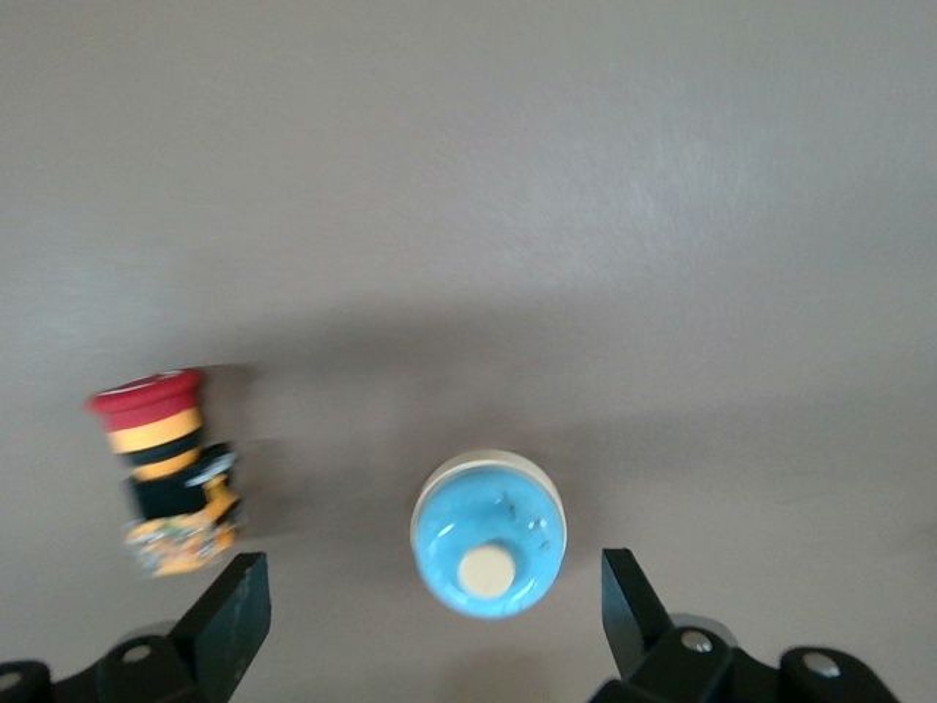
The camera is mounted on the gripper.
Q: width check, the bell vs 9.8 centimetres: is it wider
True or false?
A: False.
Q: So how far away from us is the bell in this picture (centimeters)? Number only.
A: 20.6
